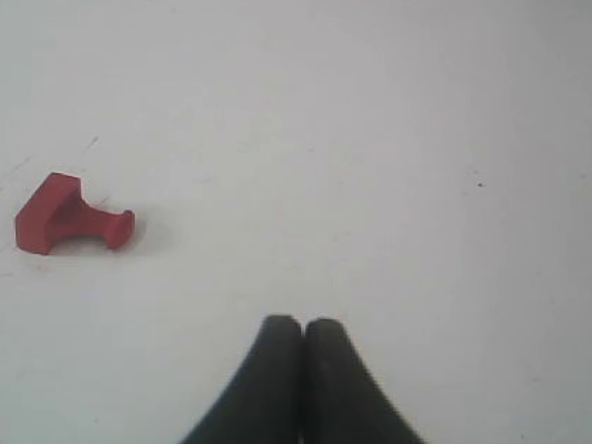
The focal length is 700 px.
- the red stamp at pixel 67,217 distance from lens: 368 millimeters
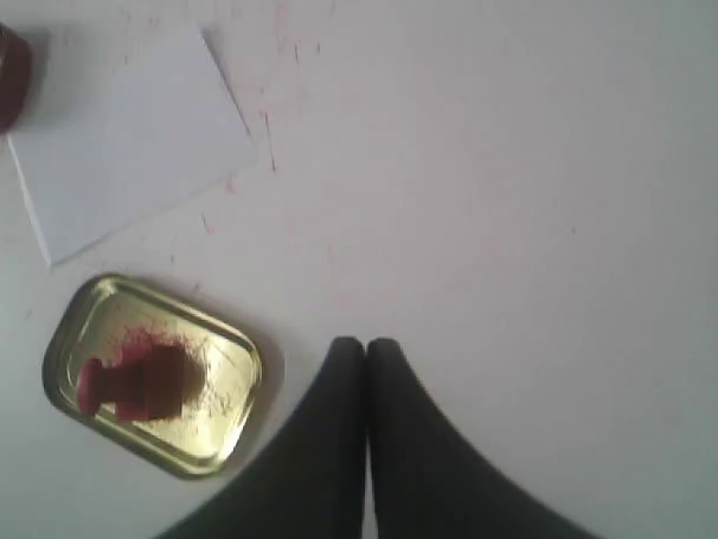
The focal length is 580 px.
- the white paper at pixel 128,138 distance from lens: 369 millimeters
